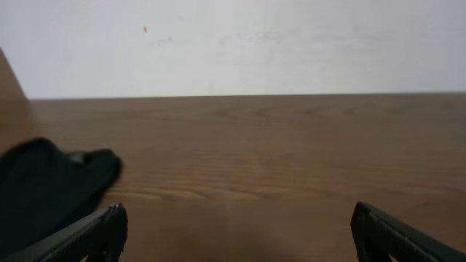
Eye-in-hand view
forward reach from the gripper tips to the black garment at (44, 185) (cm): 16.9
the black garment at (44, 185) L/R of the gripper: left
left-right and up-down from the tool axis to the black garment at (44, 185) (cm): left 24.6 and down 12.3
